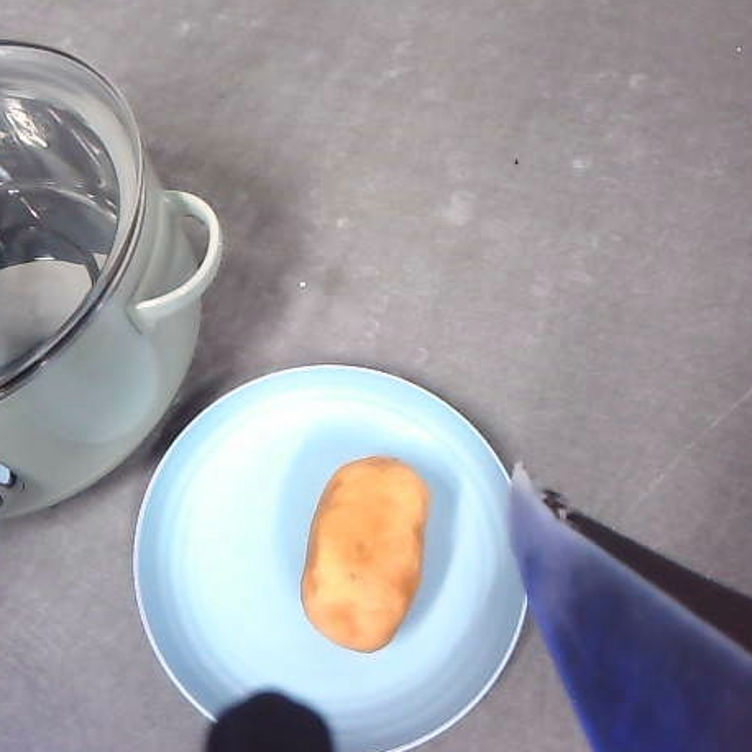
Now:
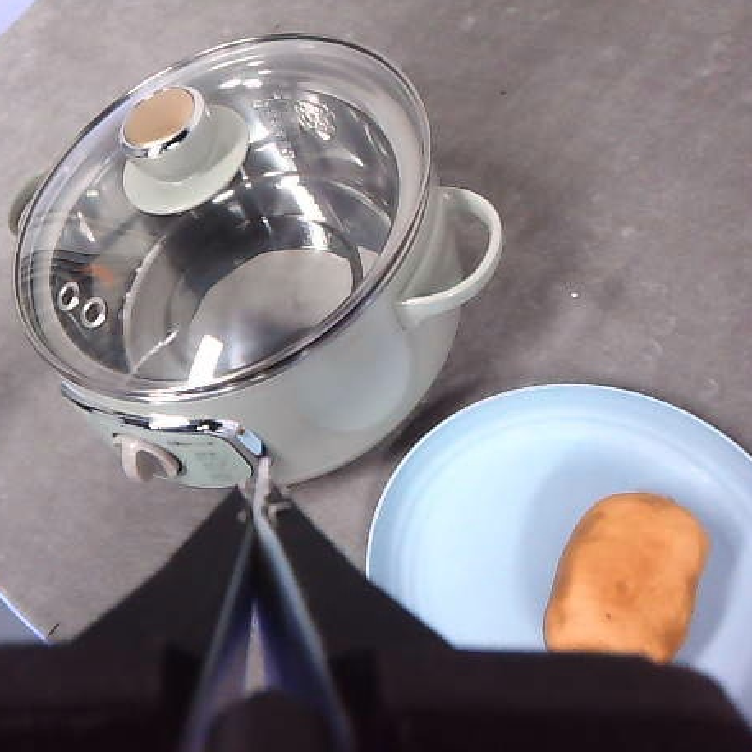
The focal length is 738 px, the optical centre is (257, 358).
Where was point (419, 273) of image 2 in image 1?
[148, 275]
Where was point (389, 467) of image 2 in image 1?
[150, 470]
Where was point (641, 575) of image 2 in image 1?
[376, 532]
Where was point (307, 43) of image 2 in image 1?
[5, 48]
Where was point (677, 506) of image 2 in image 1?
[400, 464]
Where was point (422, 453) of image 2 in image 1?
[179, 452]
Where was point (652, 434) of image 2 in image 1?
[377, 402]
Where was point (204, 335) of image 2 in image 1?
out of view
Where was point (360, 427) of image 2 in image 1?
[113, 436]
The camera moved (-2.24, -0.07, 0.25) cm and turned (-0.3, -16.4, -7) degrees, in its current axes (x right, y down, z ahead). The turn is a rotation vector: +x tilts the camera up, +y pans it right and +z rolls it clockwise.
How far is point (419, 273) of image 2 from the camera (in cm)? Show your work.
Match in image 1: (148, 275)
Lens distortion: small
With the camera's turn undone = (148, 275) rotated by (0.3, 16.4, 7) degrees = (371, 271)
Parallax in x = 371 - 419 = -48 px
Pixels from centre = 371 - 257 = 114 px
Depth = (focal length * move right - pixels from centre * move ahead) / parallax = (738 * (-2.24) - 114 * 0.25) / (-48) = (-1653.12 - 28.5) / (-48) = -1681.62 / (-48) = 35.0 cm
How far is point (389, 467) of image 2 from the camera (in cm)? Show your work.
Match in image 1: (150, 470)
Lens distortion: small
With the camera's turn undone = (150, 470) rotated by (0.3, 16.4, 7) degrees = (350, 465)
Parallax in x = 350 - 389 = -39 px
Pixels from centre = 350 - 257 = 93 px
Depth = (focal length * move right - pixels from centre * move ahead) / parallax = (738 * (-2.24) - 93 * 0.25) / (-39) = (-1653.12 - 23.25) / (-39) = -1676.37 / (-39) = 43.0 cm
